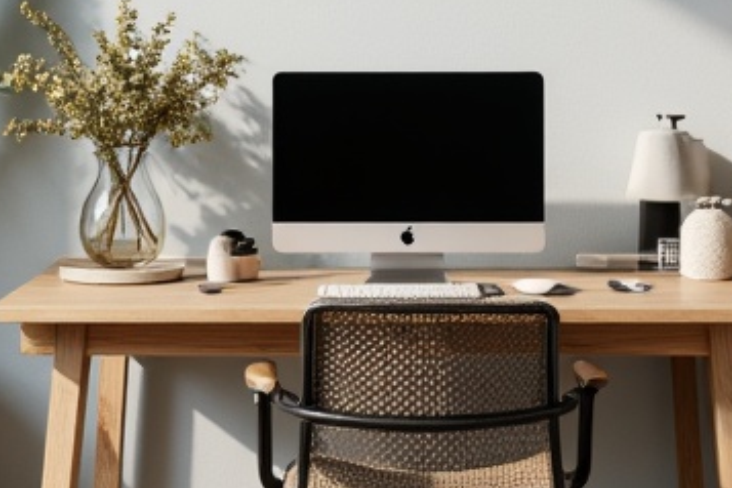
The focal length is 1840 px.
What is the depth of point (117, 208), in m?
3.922
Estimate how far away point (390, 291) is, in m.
3.271
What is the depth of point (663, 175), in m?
3.855
